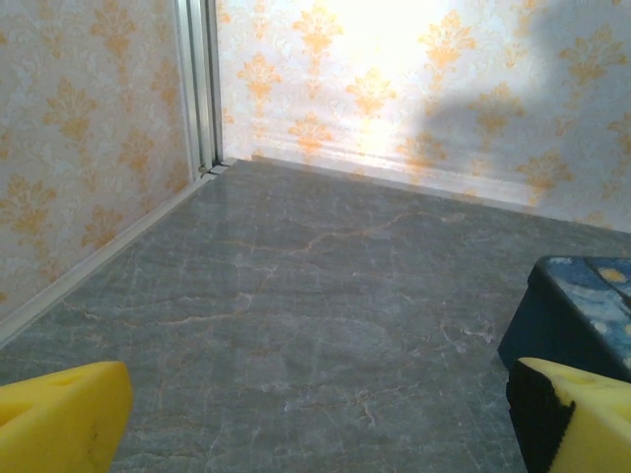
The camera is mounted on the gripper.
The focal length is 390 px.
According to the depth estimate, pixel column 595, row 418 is 6.4 centimeters from the camera.
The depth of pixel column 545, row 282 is 21.3 centimeters.
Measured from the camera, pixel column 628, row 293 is 20.4 centimeters away.
